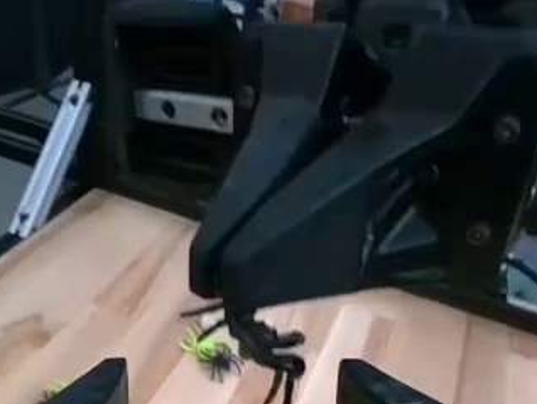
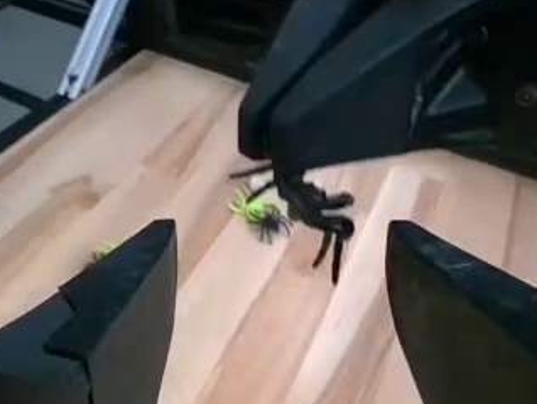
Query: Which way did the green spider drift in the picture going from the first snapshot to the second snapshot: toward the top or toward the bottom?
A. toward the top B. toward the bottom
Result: A
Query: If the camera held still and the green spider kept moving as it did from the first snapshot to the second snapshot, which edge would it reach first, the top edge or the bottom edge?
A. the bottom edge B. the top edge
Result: B
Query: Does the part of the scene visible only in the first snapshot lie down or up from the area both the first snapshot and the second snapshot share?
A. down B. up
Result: B
